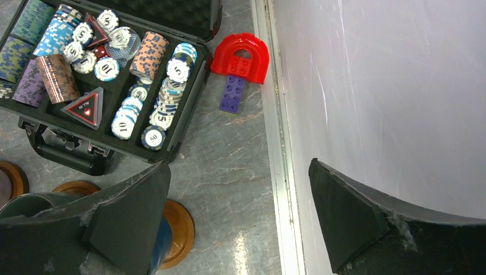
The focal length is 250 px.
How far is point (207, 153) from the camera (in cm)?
43.0
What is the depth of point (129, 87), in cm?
40.6
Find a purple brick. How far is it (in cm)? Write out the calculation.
Position in the image: (235, 82)
Opposite edges: (227, 112), (236, 77)
Size in pixels = √((236 - 227)² + (112 - 77)²) = 36 px
True size ≈ 6.4 cm
Distance = focal length × true size / size in pixels = 250 × 6.4 / 36 = 44.4 cm
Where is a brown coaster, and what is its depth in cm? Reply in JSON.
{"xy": [177, 216], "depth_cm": 40.4}
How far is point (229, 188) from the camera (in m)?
0.42
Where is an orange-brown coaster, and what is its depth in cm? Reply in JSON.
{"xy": [15, 174], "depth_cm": 41.2}
